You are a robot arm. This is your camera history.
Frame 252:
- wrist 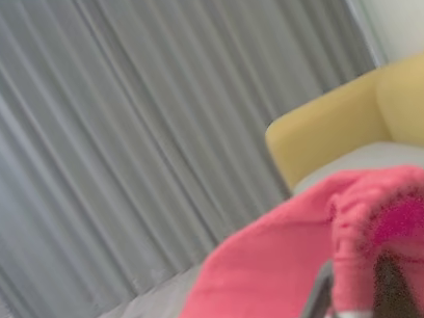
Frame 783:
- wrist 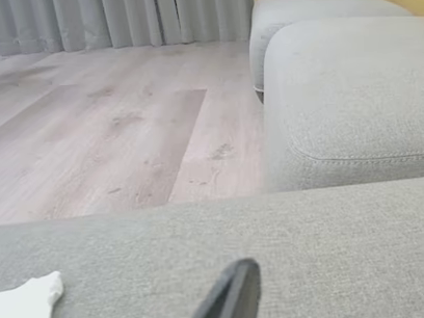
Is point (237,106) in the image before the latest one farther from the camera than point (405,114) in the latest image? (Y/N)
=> Y
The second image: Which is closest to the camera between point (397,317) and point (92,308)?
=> point (397,317)
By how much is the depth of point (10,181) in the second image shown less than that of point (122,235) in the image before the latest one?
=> 2.04m
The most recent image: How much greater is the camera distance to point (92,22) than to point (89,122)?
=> 1.59m
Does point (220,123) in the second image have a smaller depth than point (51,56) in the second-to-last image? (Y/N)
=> Y
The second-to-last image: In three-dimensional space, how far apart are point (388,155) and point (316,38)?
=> 1.68m
